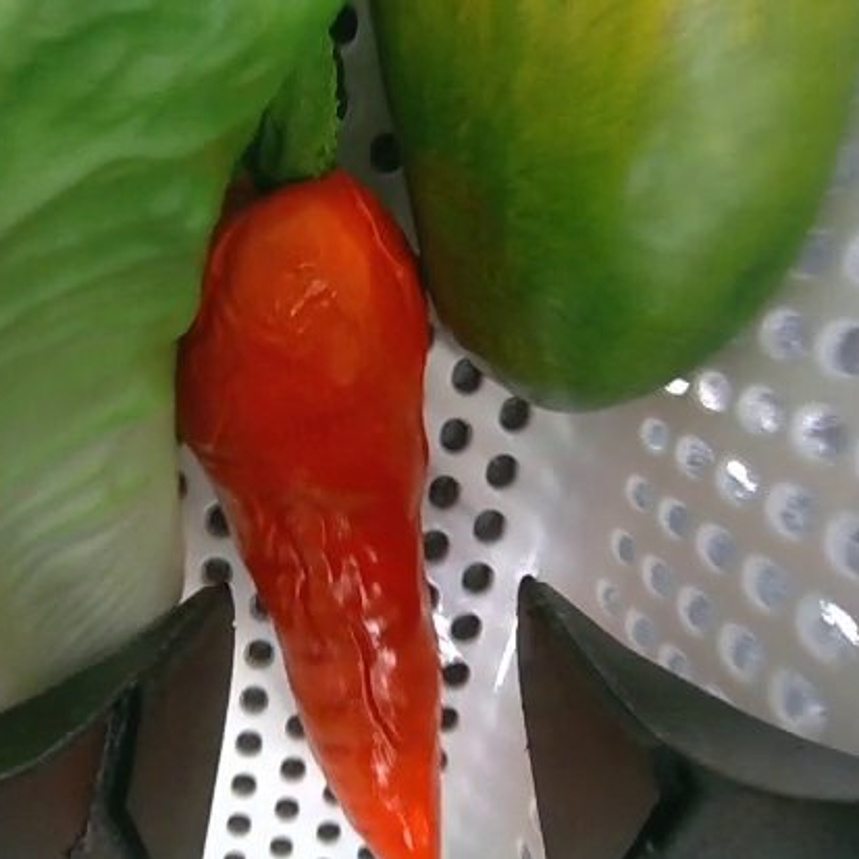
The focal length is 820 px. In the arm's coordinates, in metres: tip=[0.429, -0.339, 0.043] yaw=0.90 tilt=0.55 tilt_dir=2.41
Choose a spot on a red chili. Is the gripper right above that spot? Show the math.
Red chili: at (302, 352)
Spot straight below the gripper: (372, 603)
Gap right in the picture ≈ -0.010 m
Gap up in the picture ≈ 0.050 m
Picture right, in the arm's axes = (cos(yaw), sin(yaw)) = (cos(0.90), sin(0.90)) = (0.622, 0.783)
Picture up, in the arm's axes = (-sin(yaw), cos(yaw)) = (-0.783, 0.622)
Move = gap right × picture right + gap up × picture up = -0.010 × (0.622, 0.783) + 0.050 × (-0.783, 0.622) = (-0.045, 0.023) m
New position = tip + move = (0.429, -0.339) + (-0.045, 0.023) = (0.384, -0.316) m
Length of the move = √((-0.045)² + 0.023²) = 0.051 m
Lined up (within 0.02 m)? 0.051 ≥ 0.02, so no
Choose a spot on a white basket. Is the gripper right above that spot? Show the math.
White basket: at (801, 525)
Spot straight below the gripper: (372, 603)
Gap right in the picture ≈ 0.057 m
Gap up in the picture ≈ 0.028 m
Picture right, in the arm's axes = (cos(yaw), sin(yaw)) = (cos(0.90), sin(0.90)) = (0.622, 0.783)
Picture up, in the arm's axes = (-sin(yaw), cos(yaw)) = (-0.783, 0.622)
Move = gap right × picture right + gap up × picture up = 0.057 × (0.622, 0.783) + 0.028 × (-0.783, 0.622) = (0.014, 0.062) m
New position = tip + move = (0.429, -0.339) + (0.014, 0.062) = (0.443, -0.277) m
Length of the move = √(0.014² + 0.062²) = 0.064 m
Lined up (within 0.02 m)? 0.064 ≥ 0.02, so no
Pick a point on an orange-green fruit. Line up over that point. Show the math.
Orange-green fruit: at (616, 161)
Spot straight below the gripper: (372, 603)
Gap right in the picture ≈ 0.026 m
Gap up in the picture ≈ 0.073 m
Picture right, in the arm's axes = (cos(yaw), sin(yaw)) = (cos(0.90), sin(0.90)) = (0.622, 0.783)
Picture up, in the arm's axes = (-sin(yaw), cos(yaw)) = (-0.783, 0.622)
Move = gap right × picture right + gap up × picture up = 0.026 × (0.622, 0.783) + 0.073 × (-0.783, 0.622) = (-0.041, 0.066) m
New position = tip + move = (0.429, -0.339) + (-0.041, 0.066) = (0.388, -0.273) m
Length of the move = √((-0.041)² + 0.066²) = 0.078 m
Lined up already (within 0.02 m)? 0.078 ≥ 0.02, so no
